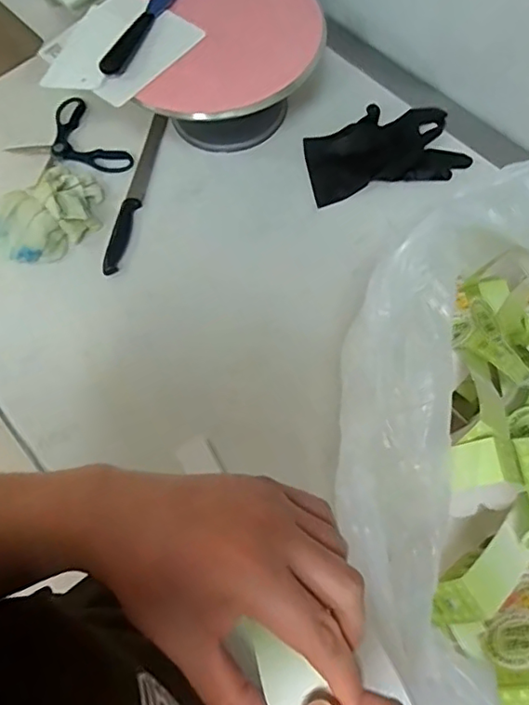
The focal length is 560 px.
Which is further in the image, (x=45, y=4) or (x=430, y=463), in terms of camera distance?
(x=45, y=4)

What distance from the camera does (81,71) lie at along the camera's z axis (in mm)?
687

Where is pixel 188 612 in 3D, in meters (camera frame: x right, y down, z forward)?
(-0.034, 0.117, 0.264)

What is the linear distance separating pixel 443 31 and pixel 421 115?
15.0 cm

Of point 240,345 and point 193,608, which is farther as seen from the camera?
point 240,345

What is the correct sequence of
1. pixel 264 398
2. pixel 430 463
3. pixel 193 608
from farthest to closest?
1. pixel 264 398
2. pixel 430 463
3. pixel 193 608

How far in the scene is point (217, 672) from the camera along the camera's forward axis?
0.27 meters

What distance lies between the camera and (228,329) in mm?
757

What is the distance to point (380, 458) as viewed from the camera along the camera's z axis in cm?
44.0

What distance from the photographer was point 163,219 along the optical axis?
780mm

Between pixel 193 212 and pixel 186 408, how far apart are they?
0.898ft

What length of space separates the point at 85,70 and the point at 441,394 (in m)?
0.58

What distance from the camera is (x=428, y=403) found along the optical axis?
0.42 metres

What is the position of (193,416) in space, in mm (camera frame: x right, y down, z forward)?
(-88, 79, 723)

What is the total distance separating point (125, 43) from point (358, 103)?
1.077ft

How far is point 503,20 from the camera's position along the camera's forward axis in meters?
0.77

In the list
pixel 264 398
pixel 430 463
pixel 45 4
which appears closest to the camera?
pixel 430 463

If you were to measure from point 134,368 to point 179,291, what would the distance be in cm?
11.9

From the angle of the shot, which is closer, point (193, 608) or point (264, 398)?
point (193, 608)

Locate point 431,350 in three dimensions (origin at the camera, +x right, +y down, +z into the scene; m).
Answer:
(0.131, -0.002, 0.431)

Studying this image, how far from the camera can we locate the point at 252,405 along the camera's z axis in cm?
72.1

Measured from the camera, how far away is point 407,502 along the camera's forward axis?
1.379ft

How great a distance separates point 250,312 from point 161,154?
0.28 m
